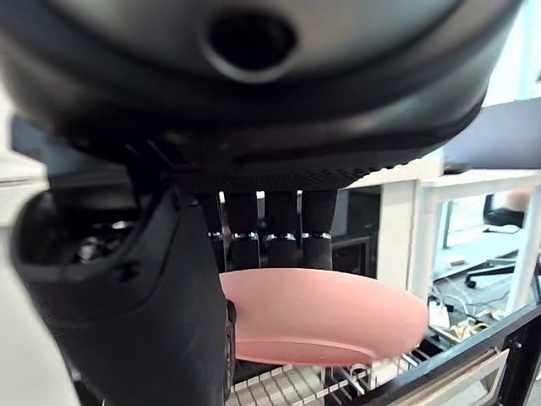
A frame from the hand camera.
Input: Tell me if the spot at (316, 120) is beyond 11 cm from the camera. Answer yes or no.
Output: No.
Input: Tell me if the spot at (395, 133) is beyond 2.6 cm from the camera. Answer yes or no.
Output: Yes.
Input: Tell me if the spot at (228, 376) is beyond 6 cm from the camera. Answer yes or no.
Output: Yes.
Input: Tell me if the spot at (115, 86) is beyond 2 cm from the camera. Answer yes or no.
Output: Yes.
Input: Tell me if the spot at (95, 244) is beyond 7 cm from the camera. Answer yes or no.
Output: No.
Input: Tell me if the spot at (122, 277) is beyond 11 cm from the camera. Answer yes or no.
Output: No.
